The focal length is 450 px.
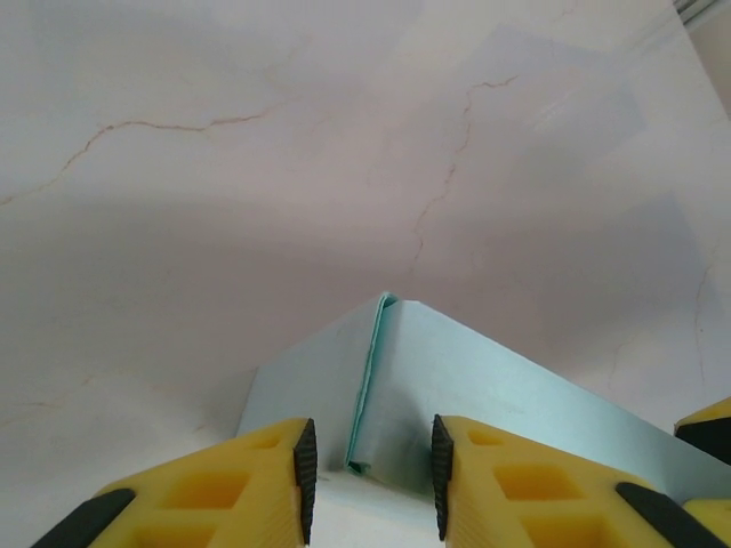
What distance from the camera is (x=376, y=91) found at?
0.271 m

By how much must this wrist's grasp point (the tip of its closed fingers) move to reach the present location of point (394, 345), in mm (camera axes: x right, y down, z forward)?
(5, -19, 5)

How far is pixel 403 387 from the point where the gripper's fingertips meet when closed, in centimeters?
1.3

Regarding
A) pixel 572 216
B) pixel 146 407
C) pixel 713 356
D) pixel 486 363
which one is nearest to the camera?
pixel 486 363

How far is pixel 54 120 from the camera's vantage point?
0.177 meters

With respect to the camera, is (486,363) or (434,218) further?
(434,218)

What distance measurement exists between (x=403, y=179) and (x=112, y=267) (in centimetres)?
15.6

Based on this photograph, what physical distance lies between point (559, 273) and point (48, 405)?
28.2 cm

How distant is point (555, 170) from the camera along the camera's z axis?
33.8 centimetres

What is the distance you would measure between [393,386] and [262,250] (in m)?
0.125

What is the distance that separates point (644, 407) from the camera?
0.975 feet

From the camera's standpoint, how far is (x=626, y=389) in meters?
0.294

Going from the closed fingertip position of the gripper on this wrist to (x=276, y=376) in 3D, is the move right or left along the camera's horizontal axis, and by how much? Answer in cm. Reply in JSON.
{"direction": "left", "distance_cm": 3.2}

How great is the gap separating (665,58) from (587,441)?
1.931 feet

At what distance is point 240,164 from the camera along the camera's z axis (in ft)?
0.692

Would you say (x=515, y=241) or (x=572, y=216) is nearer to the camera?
(x=515, y=241)

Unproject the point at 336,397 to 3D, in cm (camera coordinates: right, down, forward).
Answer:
(-0.7, 2.9, 10.3)

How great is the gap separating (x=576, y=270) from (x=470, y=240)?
0.094 meters

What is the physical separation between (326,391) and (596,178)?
33.8 centimetres

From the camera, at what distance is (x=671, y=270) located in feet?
1.225

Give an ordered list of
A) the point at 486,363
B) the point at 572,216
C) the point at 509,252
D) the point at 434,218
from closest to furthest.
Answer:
the point at 486,363, the point at 434,218, the point at 509,252, the point at 572,216

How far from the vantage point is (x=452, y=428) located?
0.273ft

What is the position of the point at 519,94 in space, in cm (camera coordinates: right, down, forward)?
(11.9, -14.0, 34.8)

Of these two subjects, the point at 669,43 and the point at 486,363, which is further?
the point at 669,43

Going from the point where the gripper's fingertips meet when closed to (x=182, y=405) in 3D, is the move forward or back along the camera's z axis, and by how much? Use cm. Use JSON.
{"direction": "forward", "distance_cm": 7.3}

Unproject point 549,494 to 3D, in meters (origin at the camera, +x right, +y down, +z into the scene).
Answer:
(0.029, 0.034, 0.069)

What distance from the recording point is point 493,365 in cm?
11.1
